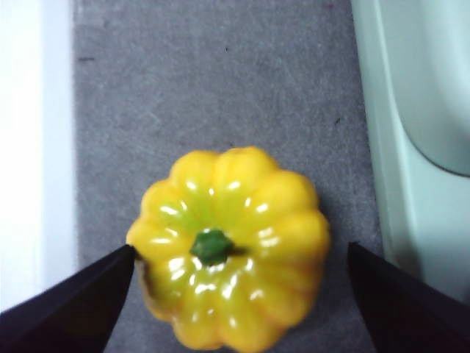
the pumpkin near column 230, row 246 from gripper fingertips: 0.9 inches.
